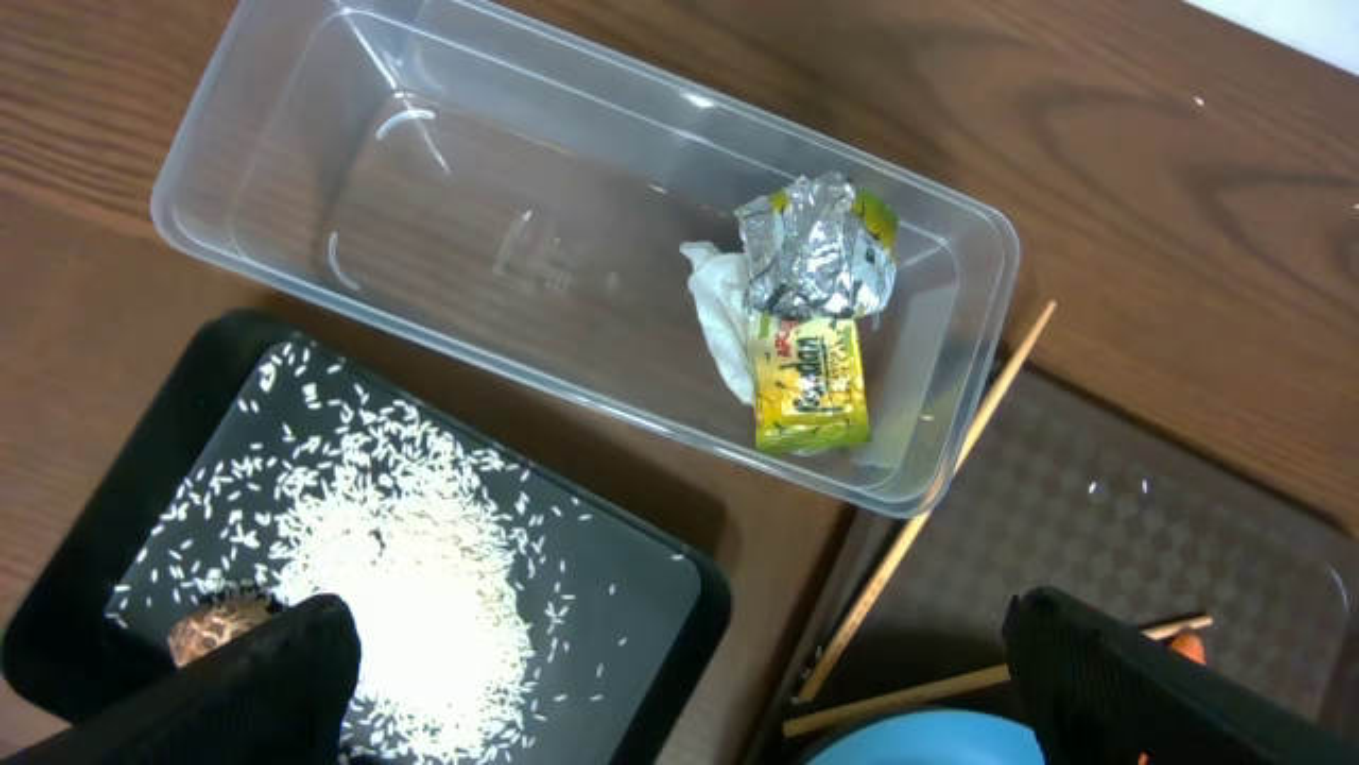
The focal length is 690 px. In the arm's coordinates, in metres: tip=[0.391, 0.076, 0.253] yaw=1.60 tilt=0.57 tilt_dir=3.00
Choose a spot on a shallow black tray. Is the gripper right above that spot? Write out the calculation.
Shallow black tray: at (77, 661)
Where the gripper would land: (626, 506)
Error right in the image ~ -0.249 m
Error up in the image ~ -0.073 m
Image right, in the arm's axes = (cos(yaw), sin(yaw)) = (cos(1.60), sin(1.60)) = (-0.029, 1.000)
Image up, in the arm's axes = (-sin(yaw), cos(yaw)) = (-1.000, -0.029)
Move = error right * image right + error up * image up = -0.249 * (-0.029, 1.000) + (-0.073) * (-1.000, -0.029) = (0.080, -0.247) m
New position = tip + move = (0.391, 0.076) + (0.080, -0.247) = (0.471, -0.171) m
Distance to move = sqrt(0.080**2 + (-0.247)**2) = 0.260 m
Lined up (within 0.02 m)? 0.260 >= 0.02, so no
